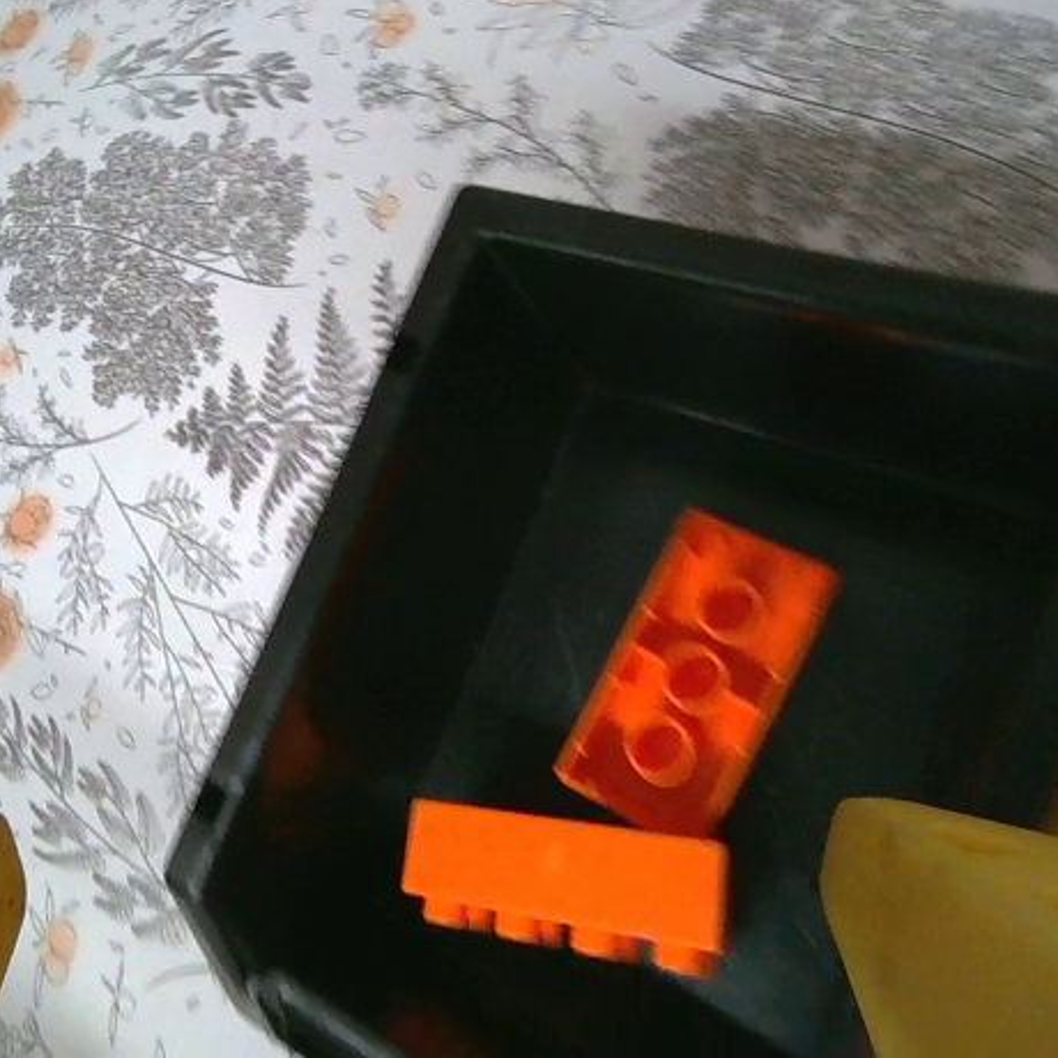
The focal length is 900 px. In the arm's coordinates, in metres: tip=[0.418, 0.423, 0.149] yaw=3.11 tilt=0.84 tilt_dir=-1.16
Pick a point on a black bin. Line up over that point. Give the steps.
Black bin: at (601, 373)
Spot straight below the gripper: (637, 814)
Offset right in the image ≈ -0.001 m
Offset up in the image ≈ 0.100 m
Image right, in the arm's axes = (cos(yaw), sin(yaw)) = (cos(3.11), sin(3.11)) = (-1.000, 0.032)
Image up, in the arm's axes = (-sin(yaw), cos(yaw)) = (-0.032, -1.000)
Move = offset right × image right + offset up × image up = -0.001 × (-1.000, 0.032) + 0.100 × (-0.032, -1.000) = (-0.002, -0.100) m
Target = tip + move = (0.418, 0.423) + (-0.002, -0.100) = (0.416, 0.323) m
Length of the move = √((-0.002)² + (-0.100)²) = 0.100 m
Already lined up (within 0.02 m)? 0.100 ≥ 0.02, so no
